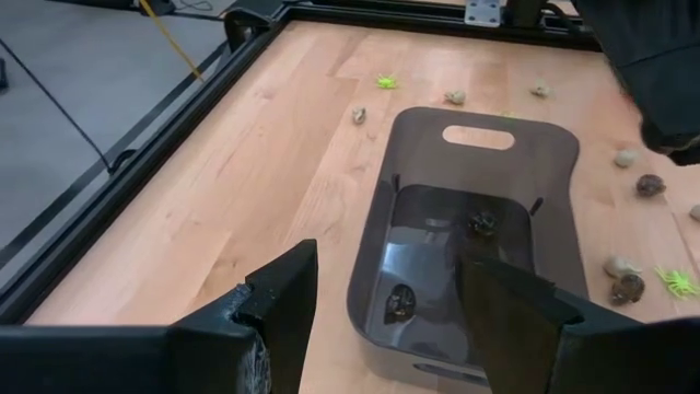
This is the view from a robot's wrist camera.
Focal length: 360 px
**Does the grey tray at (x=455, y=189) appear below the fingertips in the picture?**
no

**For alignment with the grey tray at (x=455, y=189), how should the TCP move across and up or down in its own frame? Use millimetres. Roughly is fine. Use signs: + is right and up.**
(87, -50)

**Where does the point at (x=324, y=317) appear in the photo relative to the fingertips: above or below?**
below

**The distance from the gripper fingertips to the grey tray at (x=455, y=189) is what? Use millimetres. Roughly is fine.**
247

